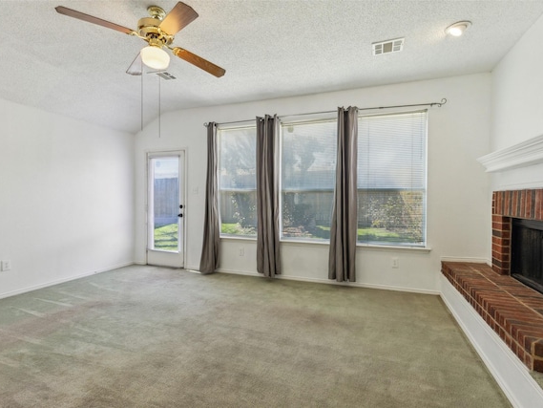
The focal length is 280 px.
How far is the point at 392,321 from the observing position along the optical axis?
2.78 metres

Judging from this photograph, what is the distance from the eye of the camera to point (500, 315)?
6.17 ft

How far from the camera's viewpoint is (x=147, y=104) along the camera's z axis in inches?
180

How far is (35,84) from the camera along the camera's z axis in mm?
3470

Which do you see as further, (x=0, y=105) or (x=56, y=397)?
(x=0, y=105)

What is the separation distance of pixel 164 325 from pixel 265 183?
2.30 meters

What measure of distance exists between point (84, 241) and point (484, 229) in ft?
18.8

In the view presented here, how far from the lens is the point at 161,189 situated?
522cm

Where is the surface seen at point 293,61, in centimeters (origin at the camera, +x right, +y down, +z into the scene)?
(25, -160, 314)

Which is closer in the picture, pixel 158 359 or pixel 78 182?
pixel 158 359

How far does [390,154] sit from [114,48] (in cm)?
346

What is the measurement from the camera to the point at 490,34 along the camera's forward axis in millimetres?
2584

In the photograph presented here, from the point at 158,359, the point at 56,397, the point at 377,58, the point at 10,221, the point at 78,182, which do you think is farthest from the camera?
the point at 78,182

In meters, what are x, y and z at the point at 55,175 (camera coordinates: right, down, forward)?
(-3.14, -0.42, 4.15)

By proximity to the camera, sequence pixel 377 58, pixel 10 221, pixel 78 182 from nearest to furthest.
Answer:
pixel 377 58 → pixel 10 221 → pixel 78 182

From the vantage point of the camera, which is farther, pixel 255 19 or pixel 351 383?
pixel 255 19

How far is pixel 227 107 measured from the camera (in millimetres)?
4627

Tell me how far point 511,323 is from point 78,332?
11.3ft

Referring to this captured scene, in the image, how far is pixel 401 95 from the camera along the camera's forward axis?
367 cm

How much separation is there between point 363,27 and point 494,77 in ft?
6.42

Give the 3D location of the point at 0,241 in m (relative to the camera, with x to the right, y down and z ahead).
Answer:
(-3.36, 0.46, 3.55)

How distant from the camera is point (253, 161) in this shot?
14.8 feet

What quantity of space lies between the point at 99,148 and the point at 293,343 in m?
4.42
